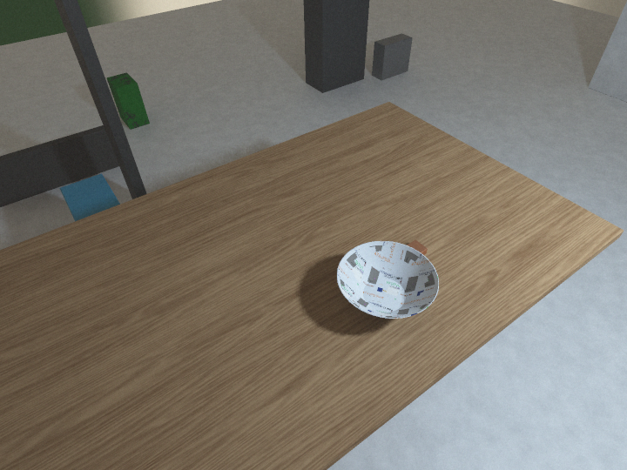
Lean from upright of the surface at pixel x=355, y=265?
44 degrees.
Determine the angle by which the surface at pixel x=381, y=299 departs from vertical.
90 degrees.
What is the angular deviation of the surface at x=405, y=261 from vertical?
44 degrees.
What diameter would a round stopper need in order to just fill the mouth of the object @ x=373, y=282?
21.5 centimetres.
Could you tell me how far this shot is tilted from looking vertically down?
46 degrees.
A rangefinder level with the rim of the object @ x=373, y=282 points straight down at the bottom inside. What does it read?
6.2 centimetres.
